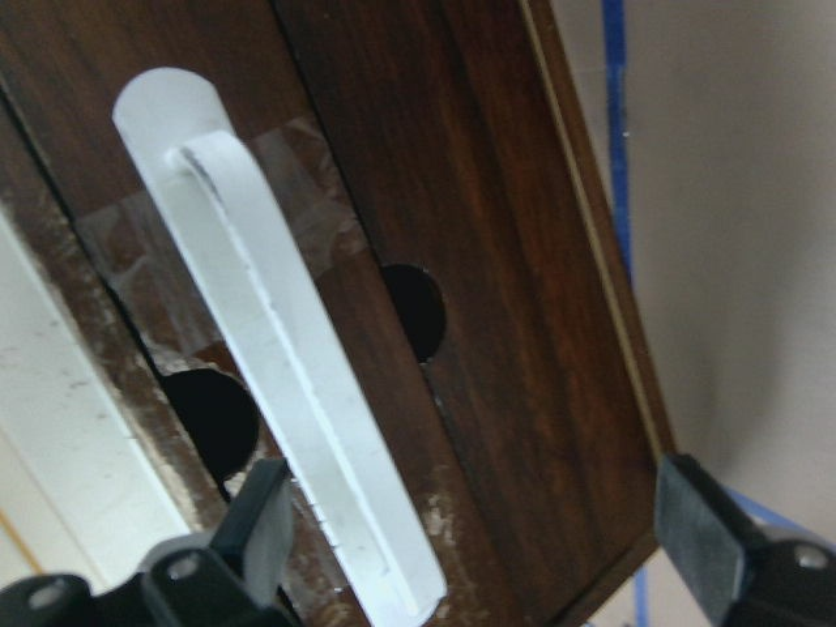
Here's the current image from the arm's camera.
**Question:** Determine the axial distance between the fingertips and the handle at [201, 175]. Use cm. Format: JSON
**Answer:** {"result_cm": 1.2}

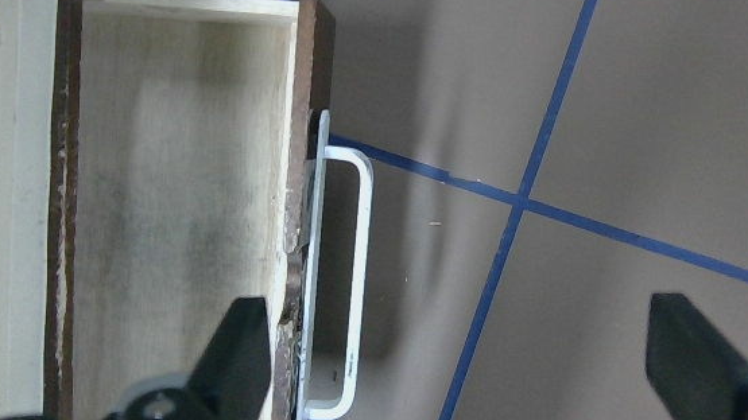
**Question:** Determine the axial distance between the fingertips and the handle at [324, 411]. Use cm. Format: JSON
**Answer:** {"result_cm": 28.2}

